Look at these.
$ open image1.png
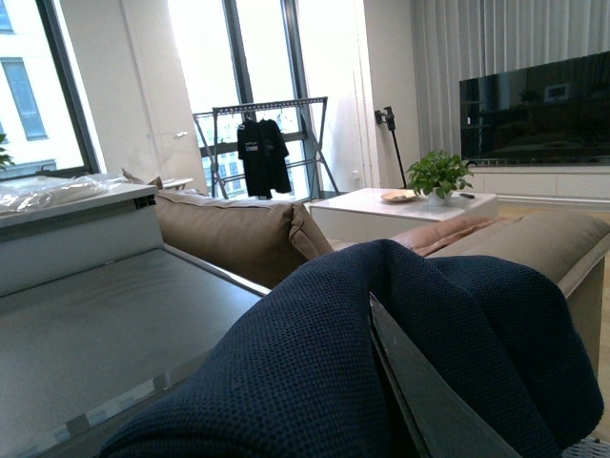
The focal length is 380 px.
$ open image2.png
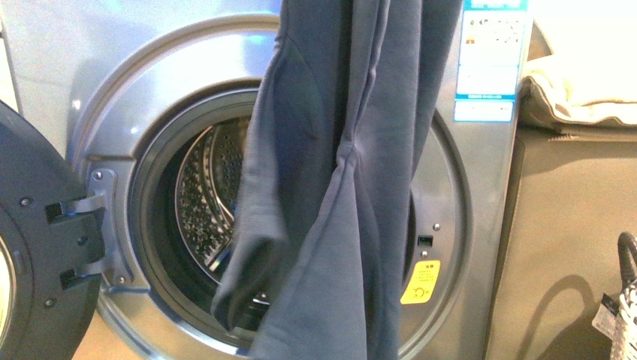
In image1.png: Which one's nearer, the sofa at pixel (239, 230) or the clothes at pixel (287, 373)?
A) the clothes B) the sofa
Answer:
A
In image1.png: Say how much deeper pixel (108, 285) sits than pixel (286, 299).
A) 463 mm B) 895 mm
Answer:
A
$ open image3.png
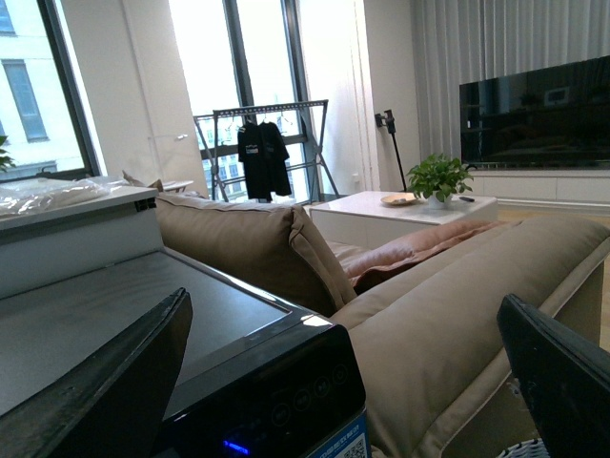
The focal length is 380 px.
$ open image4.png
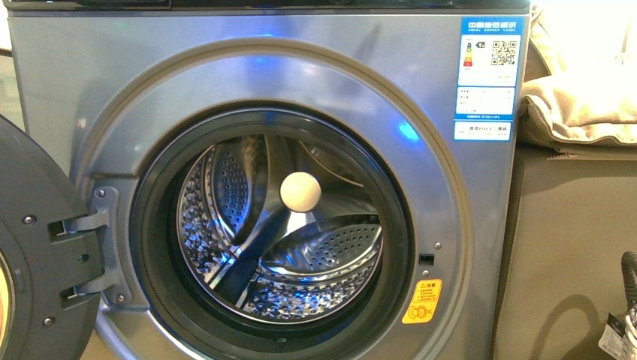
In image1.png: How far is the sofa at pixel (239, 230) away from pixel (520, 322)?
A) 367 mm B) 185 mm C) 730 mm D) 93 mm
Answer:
C
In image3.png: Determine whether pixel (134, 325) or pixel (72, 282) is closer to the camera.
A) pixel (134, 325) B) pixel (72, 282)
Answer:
A
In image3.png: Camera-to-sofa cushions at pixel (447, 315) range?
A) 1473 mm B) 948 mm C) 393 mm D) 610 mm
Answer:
D
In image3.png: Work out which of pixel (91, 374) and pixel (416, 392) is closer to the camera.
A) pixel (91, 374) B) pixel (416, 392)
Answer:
A
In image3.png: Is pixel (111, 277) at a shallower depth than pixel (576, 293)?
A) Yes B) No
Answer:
A
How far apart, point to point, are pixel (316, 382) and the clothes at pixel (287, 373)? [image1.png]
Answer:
5 mm.
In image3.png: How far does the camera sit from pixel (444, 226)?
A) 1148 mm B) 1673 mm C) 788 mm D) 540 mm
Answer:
A
